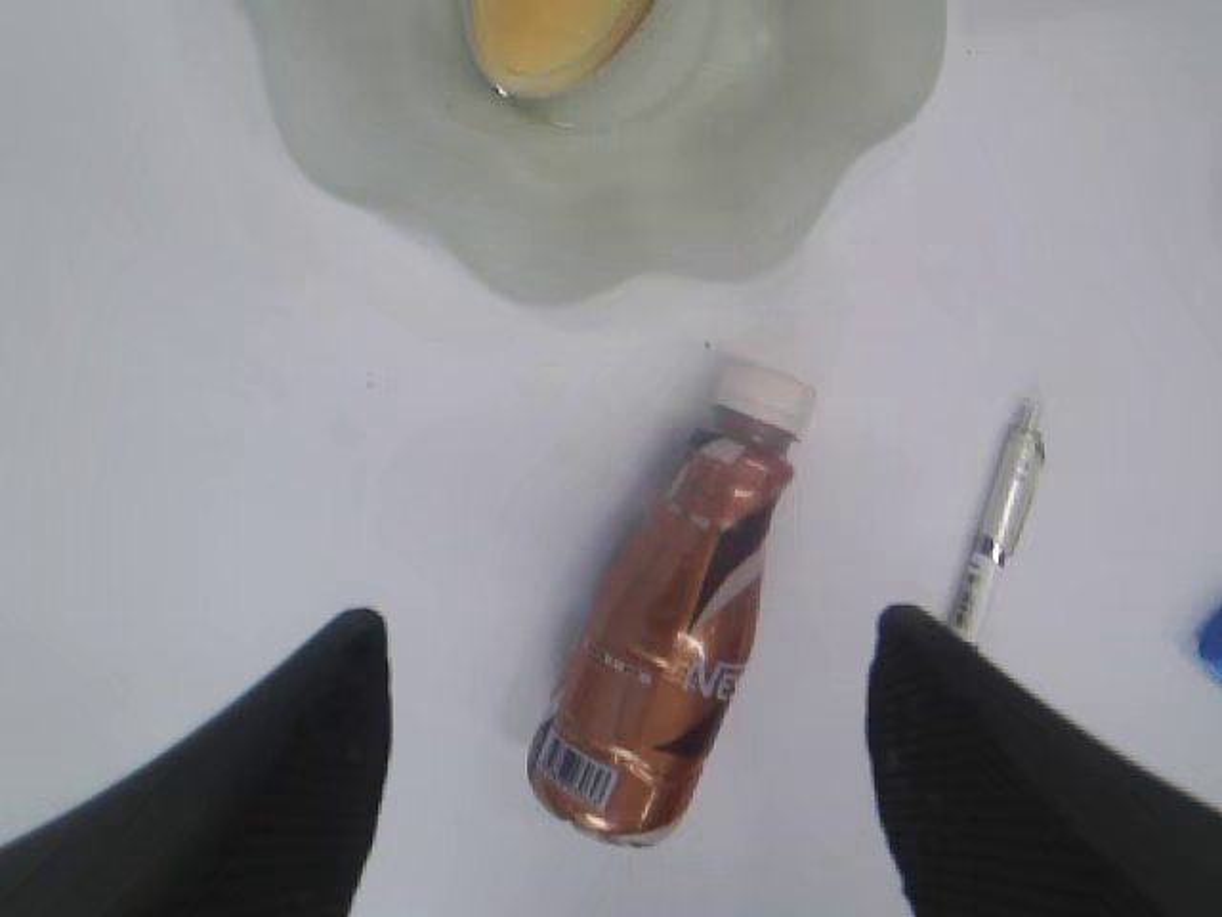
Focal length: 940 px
Estimate the actual length of the bottle. Answer in a sentence. Tip to tip, the bottle measures about 6.3 in.
Hey, how wide's the bottle? Answer in a sentence. A grasp on the bottle requires a jaw opening of about 2.1 in.
